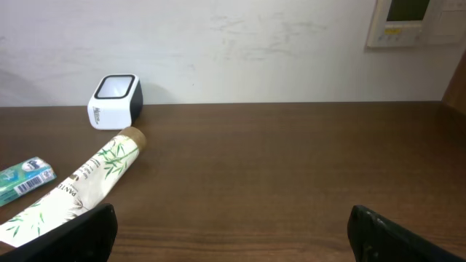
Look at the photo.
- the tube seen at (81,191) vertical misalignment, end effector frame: Down: 0.123 metres.
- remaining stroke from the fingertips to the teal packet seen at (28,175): 0.211 metres.
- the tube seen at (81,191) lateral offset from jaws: Left: 0.189 metres.
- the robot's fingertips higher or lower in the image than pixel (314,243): Higher.
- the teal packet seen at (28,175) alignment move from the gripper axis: Left: 0.299 metres, down: 0.131 metres.
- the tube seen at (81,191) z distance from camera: 0.296 metres.
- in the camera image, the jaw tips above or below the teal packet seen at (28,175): Below.
